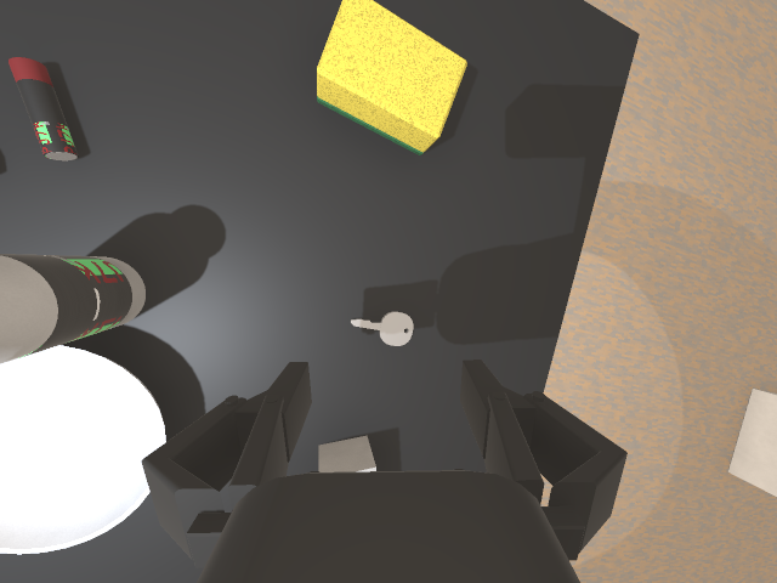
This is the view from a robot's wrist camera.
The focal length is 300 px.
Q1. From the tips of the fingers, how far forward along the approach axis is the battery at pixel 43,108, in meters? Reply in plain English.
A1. The fingertips would draw even with the battery at pixel 43,108 after a forward move of 0.062 m.

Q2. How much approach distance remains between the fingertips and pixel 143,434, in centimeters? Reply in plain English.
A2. The gripper's remaining advance to be level with pixel 143,434 is 3.8 cm.

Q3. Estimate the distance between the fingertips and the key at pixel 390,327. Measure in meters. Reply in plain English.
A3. From the fingertips, the distance to the key at pixel 390,327 comes to 0.091 m.

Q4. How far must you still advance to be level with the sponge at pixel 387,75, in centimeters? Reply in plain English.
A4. In the gripper's forward direction, the gap from the tips to the sponge at pixel 387,75 measures 8.7 cm.

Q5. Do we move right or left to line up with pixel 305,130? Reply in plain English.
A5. To center on pixel 305,130, the arm must translate left.

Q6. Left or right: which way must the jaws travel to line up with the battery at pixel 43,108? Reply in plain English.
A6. In the photo, the battery at pixel 43,108 is found to the left of the gripper.

